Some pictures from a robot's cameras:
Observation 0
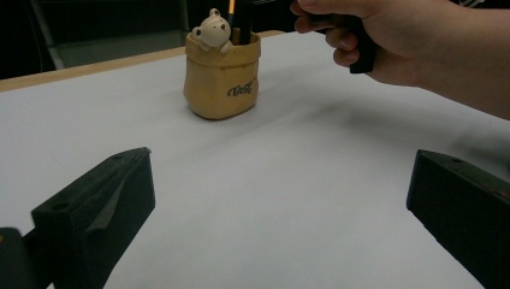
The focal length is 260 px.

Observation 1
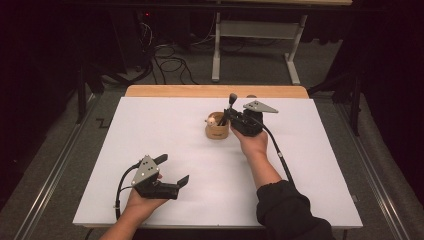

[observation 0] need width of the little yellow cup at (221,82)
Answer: Probably around 72 millimetres.
